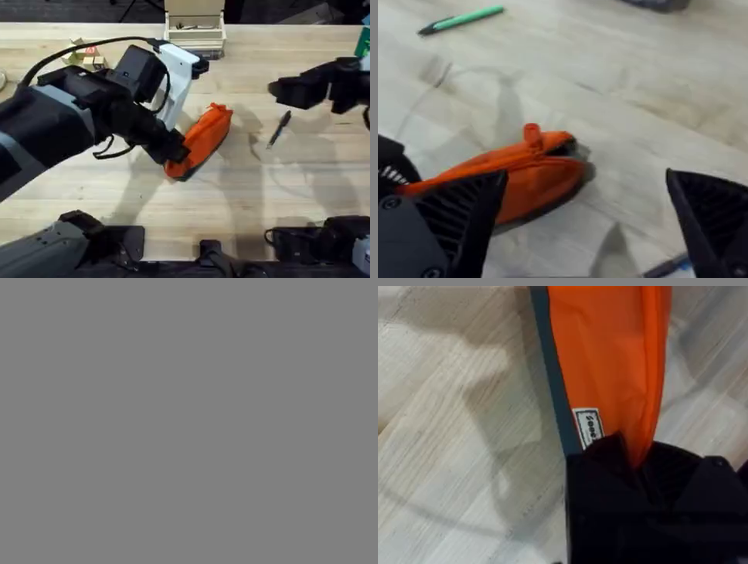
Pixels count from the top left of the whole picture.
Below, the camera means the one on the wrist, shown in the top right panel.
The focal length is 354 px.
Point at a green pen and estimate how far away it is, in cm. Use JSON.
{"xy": [460, 19], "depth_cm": 54.3}
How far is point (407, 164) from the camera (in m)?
0.38
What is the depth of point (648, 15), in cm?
47.6
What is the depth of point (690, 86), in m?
0.43
